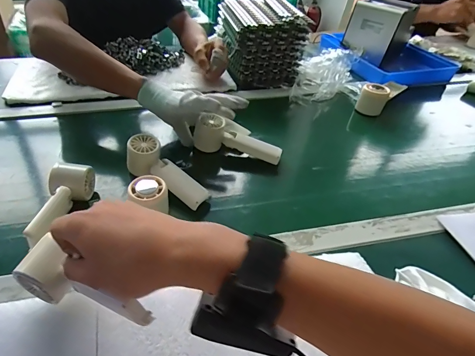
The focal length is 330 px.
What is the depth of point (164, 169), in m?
0.50
